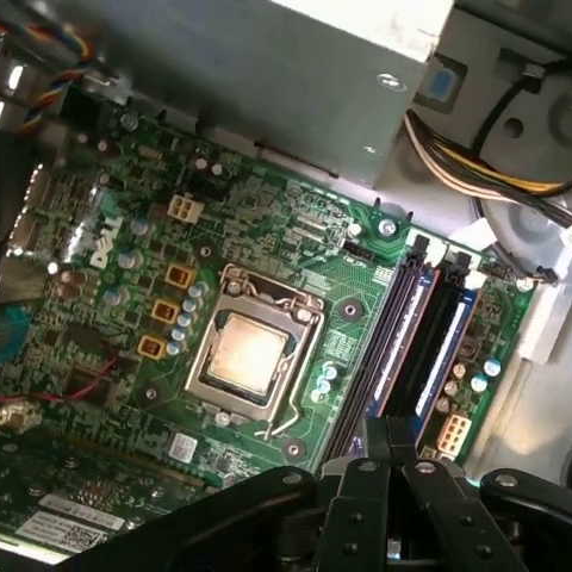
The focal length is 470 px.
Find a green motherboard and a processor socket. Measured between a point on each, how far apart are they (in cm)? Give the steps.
Green motherboard: pixel (206, 306), depth: about 22.5 cm
Processor socket: pixel (254, 356), depth: about 22.5 cm
Gap in the image plane: about 3.3 cm
Depth gap = 22.5 - 22.5 = 0.0 cm
Total distance = sqrt(gap in the image plane^2 + depth gap^2) = sqrt(3.3^2 + 0.0^2) = 3.3 cm
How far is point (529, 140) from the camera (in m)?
0.235
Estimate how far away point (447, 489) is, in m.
0.105
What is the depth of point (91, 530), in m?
0.174
